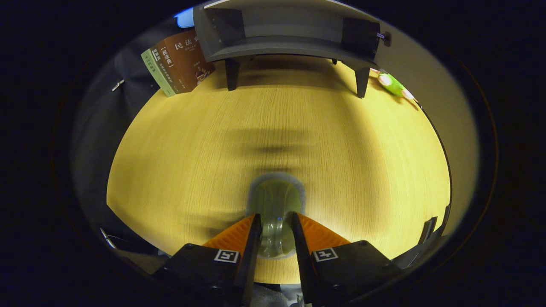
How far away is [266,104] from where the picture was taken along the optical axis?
241mm

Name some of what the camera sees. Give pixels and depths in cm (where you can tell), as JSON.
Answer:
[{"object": "cabinet", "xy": [286, 32]}, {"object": "desk", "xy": [179, 149], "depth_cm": 20.7}, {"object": "clear glass", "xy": [276, 213]}, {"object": "green toy", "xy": [393, 84]}]

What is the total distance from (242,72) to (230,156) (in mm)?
298

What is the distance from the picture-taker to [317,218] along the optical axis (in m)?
0.155

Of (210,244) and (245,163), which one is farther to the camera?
(245,163)

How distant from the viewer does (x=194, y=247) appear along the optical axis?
6.9cm

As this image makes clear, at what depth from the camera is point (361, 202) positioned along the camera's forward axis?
6.25 inches

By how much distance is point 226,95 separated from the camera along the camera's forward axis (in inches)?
10.39

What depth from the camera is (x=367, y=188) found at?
0.167 m

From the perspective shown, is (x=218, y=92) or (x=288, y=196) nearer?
(x=288, y=196)

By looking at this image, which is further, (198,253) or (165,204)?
(165,204)

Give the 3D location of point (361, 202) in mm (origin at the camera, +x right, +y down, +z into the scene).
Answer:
(118, 69, 159)

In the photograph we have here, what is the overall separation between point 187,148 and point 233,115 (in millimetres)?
105

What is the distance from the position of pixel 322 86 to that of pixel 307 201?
28.0cm

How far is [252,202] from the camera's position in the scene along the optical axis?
161mm

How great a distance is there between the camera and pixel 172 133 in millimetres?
225

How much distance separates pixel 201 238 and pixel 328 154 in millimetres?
230

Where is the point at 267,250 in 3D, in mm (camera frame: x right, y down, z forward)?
(-11, 117, 123)
